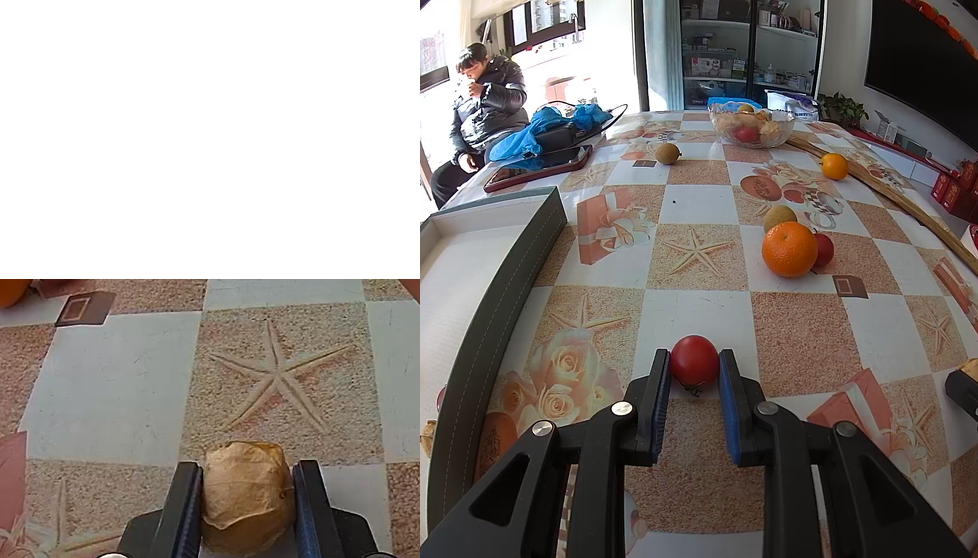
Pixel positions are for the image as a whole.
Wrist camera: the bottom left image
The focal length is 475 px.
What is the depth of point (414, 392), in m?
0.144
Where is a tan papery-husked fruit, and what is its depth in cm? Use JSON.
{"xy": [247, 496], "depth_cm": 9.9}
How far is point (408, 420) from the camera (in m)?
0.137
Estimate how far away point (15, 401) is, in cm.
16.5
